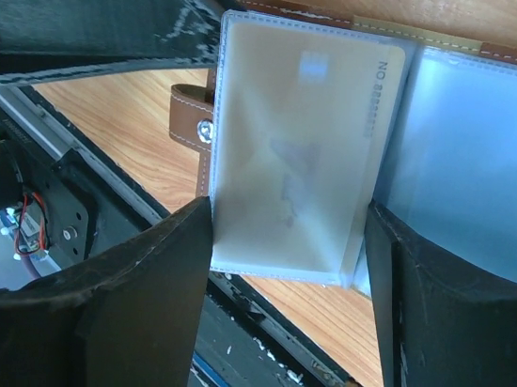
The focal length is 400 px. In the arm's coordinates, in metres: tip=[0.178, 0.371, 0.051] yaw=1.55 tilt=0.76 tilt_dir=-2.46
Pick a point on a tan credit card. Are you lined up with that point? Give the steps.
Tan credit card: pixel (307, 74)
Where the gripper would land if lowered straight down: (289, 208)
Offset right in the picture ≈ 0.010 m
Offset up in the picture ≈ 0.049 m
Picture right, in the arm's axes = (cos(yaw), sin(yaw)) = (cos(1.55), sin(1.55)) = (0.021, 1.000)
Picture up, in the arm's axes = (-sin(yaw), cos(yaw)) = (-1.000, 0.021)
Move = offset right × picture right + offset up × picture up = 0.010 × (0.021, 1.000) + 0.049 × (-1.000, 0.021) = (-0.049, 0.011) m
New position = tip + move = (0.178, 0.371) + (-0.049, 0.011) = (0.129, 0.382) m
Distance to move = √((-0.049)² + 0.011²) = 0.050 m
Lined up (within 0.02 m)? 0.050 ≥ 0.02, so no
